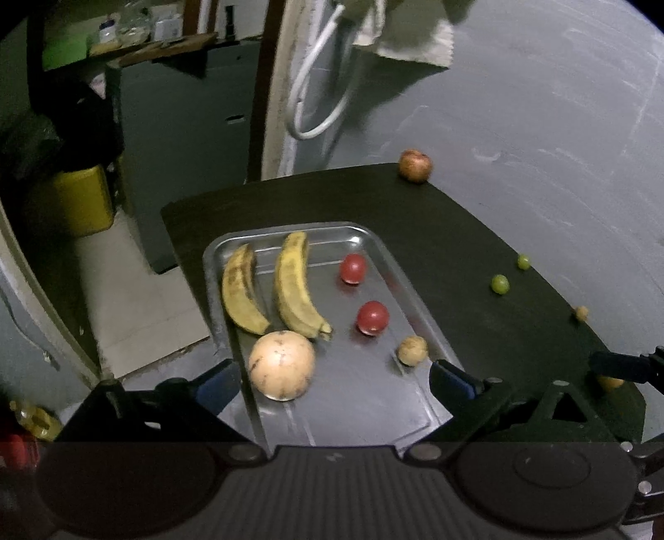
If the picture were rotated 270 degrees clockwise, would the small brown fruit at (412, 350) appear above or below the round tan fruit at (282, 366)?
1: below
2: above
2
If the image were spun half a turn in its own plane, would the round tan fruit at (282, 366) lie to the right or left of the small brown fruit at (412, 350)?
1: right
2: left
1
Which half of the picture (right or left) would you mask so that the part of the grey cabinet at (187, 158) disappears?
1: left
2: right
1
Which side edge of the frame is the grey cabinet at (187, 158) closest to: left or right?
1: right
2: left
2
